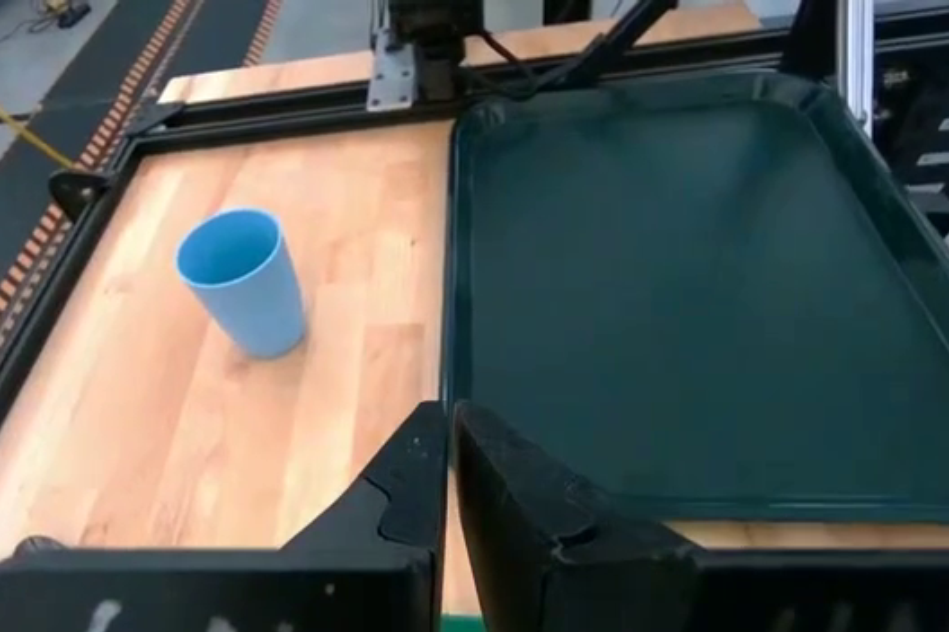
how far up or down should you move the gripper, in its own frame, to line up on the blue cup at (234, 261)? Down: 4.9 cm
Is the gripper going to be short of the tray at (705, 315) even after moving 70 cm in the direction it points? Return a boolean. False
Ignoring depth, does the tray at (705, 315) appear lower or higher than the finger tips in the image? Higher
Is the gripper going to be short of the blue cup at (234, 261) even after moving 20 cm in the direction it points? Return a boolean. True
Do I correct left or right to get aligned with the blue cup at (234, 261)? left
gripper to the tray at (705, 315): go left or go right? right
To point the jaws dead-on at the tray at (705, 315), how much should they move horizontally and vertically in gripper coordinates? Right: 21.7 cm, down: 8.1 cm
